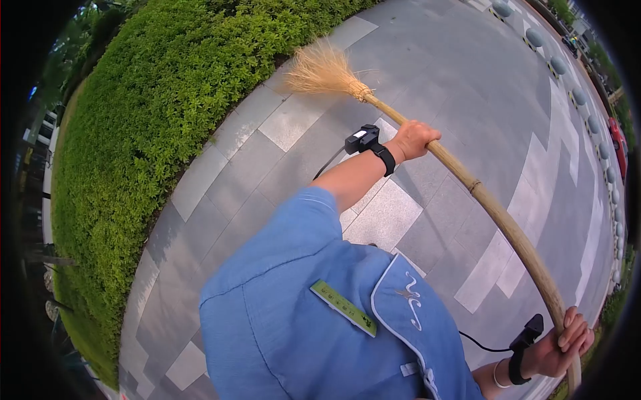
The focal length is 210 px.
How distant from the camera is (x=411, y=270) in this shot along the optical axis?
25.0 centimetres

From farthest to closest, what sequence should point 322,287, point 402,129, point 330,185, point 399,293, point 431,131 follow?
point 402,129 > point 431,131 > point 330,185 > point 399,293 > point 322,287

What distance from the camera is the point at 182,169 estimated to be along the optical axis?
1367mm

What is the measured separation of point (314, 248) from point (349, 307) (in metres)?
0.06

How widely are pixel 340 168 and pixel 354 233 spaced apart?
0.97 meters

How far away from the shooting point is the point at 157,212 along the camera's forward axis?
140.4 centimetres

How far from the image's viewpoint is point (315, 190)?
28.5cm

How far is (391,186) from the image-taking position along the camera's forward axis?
1270 millimetres

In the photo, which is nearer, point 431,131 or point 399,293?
point 399,293

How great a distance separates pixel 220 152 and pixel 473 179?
60.84 inches

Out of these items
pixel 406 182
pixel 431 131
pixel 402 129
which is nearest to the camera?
pixel 431 131

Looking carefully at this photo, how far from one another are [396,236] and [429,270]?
34.8cm

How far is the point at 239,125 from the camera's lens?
138.4cm

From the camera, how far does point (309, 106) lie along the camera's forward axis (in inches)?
53.71

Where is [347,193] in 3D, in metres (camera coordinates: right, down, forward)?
(0.028, -0.006, 0.311)

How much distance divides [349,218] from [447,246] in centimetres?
73.5

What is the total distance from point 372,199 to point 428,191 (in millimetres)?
401

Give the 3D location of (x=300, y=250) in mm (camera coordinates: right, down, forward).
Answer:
(-22, 41, 156)

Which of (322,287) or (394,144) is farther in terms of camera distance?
(394,144)

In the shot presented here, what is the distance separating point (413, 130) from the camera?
35.7cm

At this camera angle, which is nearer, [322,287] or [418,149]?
[322,287]

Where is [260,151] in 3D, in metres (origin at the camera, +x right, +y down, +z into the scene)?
(-0.471, -0.320, 1.344)

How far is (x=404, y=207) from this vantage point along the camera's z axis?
4.159 feet
